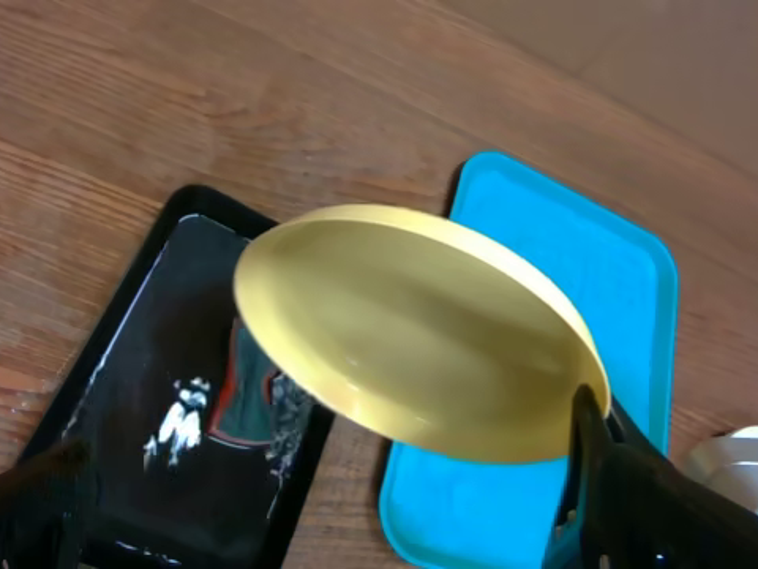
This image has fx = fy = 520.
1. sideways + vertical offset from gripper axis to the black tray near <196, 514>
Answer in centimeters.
Move the gripper 11.1 centimeters to the left and 24.4 centimeters down.
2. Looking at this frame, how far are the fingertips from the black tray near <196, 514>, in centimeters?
Around 32.9 centimeters, I'd say.
